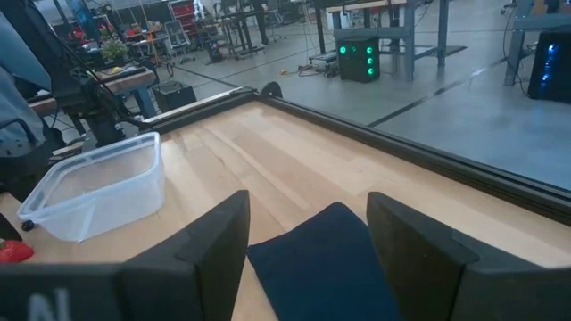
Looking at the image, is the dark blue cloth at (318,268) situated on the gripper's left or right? Right
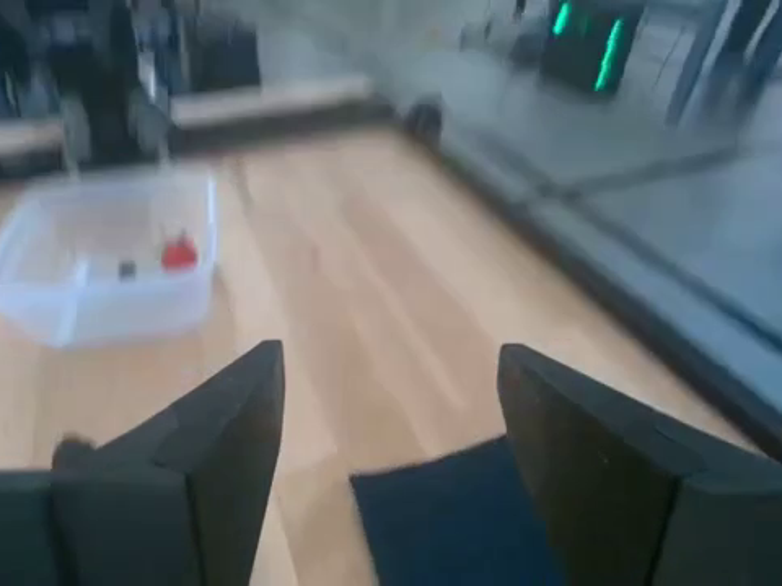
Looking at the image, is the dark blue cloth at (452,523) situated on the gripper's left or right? Right
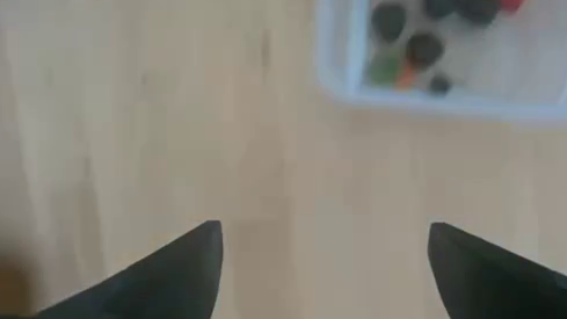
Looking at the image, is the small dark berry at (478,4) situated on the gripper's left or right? Right
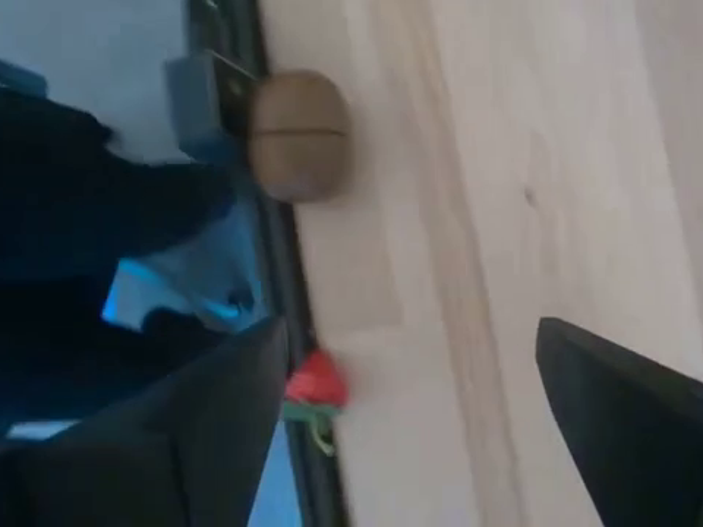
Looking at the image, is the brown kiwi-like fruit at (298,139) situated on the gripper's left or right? Left
